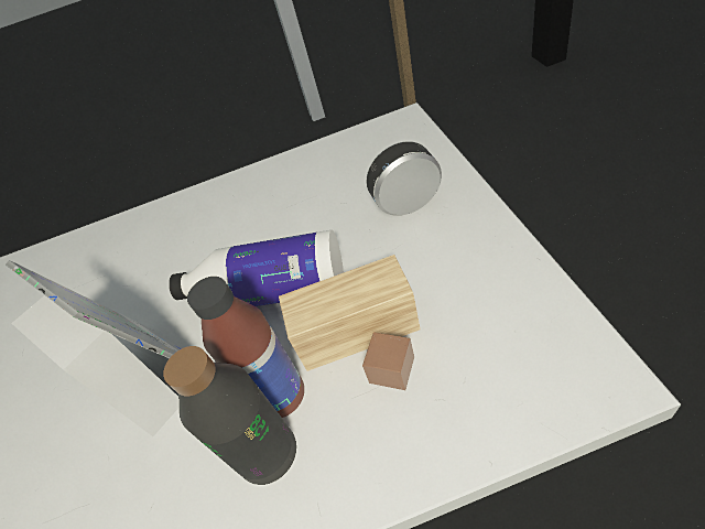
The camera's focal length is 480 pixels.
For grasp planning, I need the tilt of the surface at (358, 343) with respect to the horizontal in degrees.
approximately 90°
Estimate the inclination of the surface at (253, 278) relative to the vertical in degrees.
approximately 41°
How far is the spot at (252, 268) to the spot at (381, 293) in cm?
approximately 14cm
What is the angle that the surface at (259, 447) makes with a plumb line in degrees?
approximately 0°
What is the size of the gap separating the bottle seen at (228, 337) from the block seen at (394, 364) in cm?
approximately 6cm
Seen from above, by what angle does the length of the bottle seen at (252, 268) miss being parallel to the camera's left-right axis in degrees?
approximately 1°
